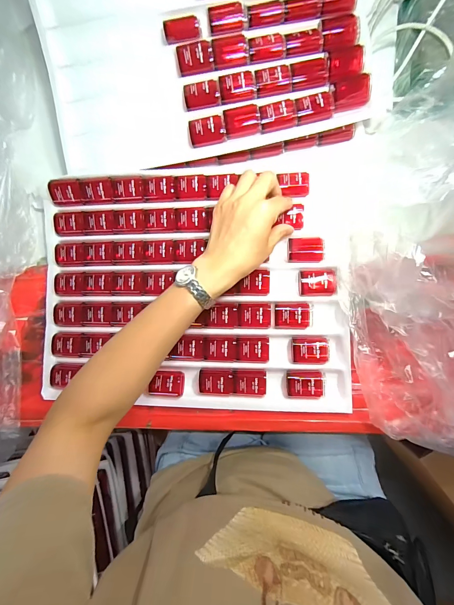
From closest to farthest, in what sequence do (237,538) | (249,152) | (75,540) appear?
(75,540), (237,538), (249,152)

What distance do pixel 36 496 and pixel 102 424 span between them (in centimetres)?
7.3

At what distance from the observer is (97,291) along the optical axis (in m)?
0.366

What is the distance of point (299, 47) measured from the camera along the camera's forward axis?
33.1 centimetres

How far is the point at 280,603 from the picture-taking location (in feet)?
0.629

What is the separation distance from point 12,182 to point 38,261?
106 mm

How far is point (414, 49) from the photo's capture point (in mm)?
319

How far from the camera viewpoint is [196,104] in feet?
1.111

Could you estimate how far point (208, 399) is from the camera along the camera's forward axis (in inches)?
13.91

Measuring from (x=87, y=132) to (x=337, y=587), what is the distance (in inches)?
21.13

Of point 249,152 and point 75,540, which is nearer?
point 75,540

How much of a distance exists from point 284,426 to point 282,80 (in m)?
0.422

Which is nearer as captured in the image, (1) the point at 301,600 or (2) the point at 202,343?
(1) the point at 301,600

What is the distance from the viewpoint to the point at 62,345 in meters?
0.363

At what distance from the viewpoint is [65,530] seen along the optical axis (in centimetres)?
18.3

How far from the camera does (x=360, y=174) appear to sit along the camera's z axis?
32.8cm

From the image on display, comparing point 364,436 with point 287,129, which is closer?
point 287,129

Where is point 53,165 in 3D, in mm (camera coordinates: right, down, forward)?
(-251, -199, 404)

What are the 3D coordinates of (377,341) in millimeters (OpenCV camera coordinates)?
(180, 47, 334)

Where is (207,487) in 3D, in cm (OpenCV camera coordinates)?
(-2.3, 21.8, 32.9)

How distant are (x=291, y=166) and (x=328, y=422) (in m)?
0.323

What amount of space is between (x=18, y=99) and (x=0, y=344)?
1.156 ft

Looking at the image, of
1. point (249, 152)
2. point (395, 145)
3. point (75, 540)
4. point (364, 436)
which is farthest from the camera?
point (364, 436)
